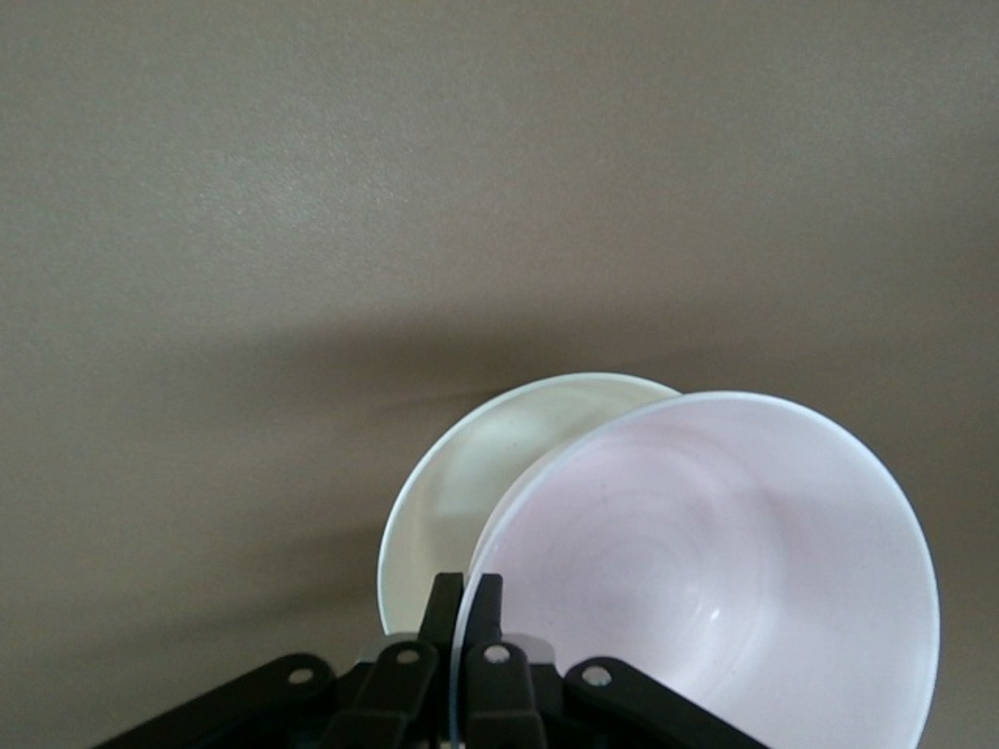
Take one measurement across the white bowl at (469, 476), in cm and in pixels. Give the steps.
Actual size ~ 9.7 cm
Edges: (376, 579), (606, 373)
Size in the image = sqrt((606 - 376)**2 + (579 - 373)**2) = 309 px
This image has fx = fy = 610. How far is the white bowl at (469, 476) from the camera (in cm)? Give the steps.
Depth = focal length * actual size / size in the image = 610 * 9.7 / 309 = 19.1 cm
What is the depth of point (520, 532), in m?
0.174
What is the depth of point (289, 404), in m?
0.199
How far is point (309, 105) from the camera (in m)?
0.184
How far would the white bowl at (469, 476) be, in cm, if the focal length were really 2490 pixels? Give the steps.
Depth = focal length * actual size / size in the image = 2490 * 9.7 / 309 = 78.2 cm
